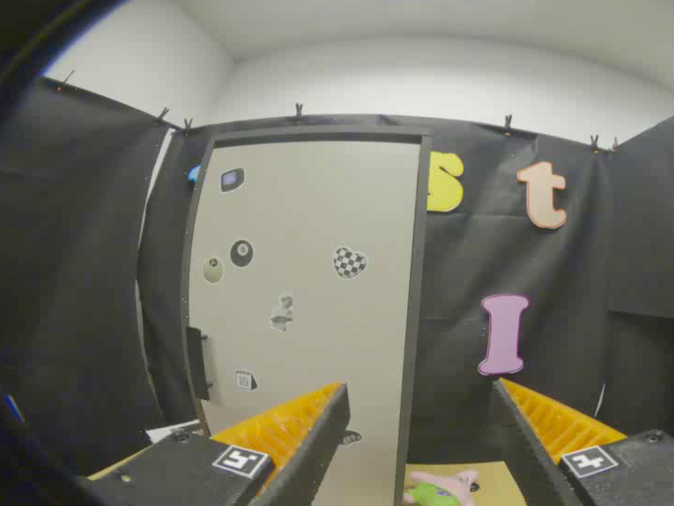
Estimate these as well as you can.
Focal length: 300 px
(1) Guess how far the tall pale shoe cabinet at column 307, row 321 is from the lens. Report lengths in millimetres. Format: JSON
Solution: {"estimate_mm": 415}
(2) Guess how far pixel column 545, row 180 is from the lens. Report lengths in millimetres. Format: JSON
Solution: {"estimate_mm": 916}
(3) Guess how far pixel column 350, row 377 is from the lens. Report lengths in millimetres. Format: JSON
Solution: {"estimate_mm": 390}
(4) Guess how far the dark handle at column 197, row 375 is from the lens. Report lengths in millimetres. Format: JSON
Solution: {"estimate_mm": 462}
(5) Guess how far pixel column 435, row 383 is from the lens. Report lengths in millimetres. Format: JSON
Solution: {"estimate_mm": 943}
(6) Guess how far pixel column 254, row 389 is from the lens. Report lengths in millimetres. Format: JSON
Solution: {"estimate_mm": 435}
